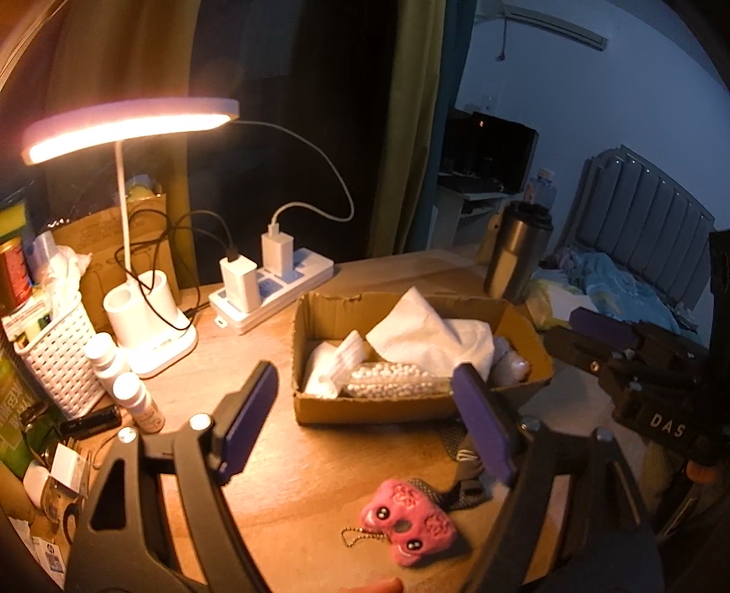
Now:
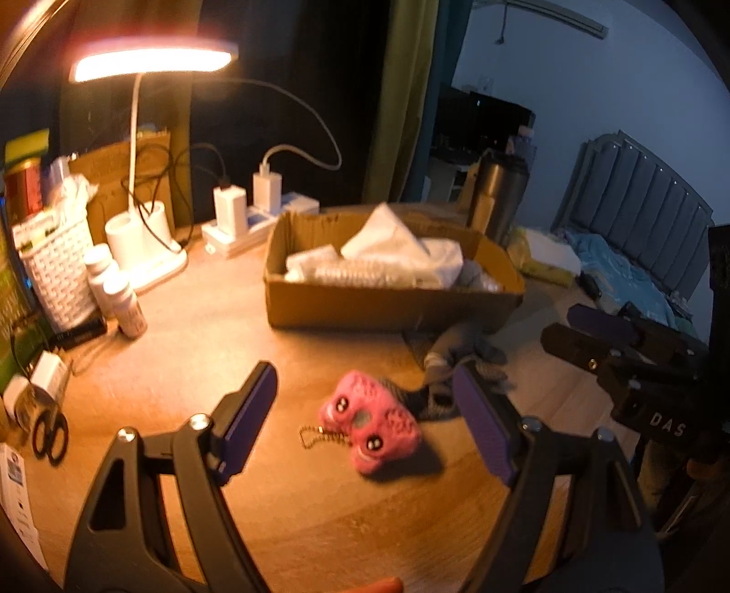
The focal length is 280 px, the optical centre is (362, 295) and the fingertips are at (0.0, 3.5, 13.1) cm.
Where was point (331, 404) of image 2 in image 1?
[371, 510]
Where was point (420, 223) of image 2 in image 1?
[446, 298]
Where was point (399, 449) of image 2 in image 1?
[437, 547]
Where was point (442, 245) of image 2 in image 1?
[472, 327]
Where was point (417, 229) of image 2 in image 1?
[444, 305]
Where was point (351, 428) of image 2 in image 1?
[391, 531]
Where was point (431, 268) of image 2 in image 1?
[463, 358]
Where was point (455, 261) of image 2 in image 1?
[486, 348]
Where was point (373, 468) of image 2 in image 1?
[413, 562]
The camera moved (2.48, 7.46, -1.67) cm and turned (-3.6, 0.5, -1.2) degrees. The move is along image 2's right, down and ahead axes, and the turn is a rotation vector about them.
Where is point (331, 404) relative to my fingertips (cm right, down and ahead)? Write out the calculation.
Match in image 1: (371, 510)
Lens distortion: too large to triangulate
Depth by eye ≈ 19.2 cm
Right of the camera ≈ -2.3 cm
Down from the camera ≈ 7.9 cm
From the fingertips = (right, down, depth) - fingertips = (-2.3, 7.9, 19.2) - (0.0, 3.5, 13.1) = (-2.3, 4.4, 6.1) cm
Would closing now pinch that exact spot? no
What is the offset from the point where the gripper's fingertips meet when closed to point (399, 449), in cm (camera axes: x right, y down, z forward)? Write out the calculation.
Match in image 1: (437, 547)
Lens distortion: too large to triangulate
Depth by eye ≈ 16.4 cm
Right of the camera ≈ 2.5 cm
Down from the camera ≈ 10.3 cm
From the fingertips = (right, down, depth) - fingertips = (2.5, 10.3, 16.4) - (0.0, 3.5, 13.1) = (2.5, 6.8, 3.3) cm
Would closing now pinch that exact spot? no
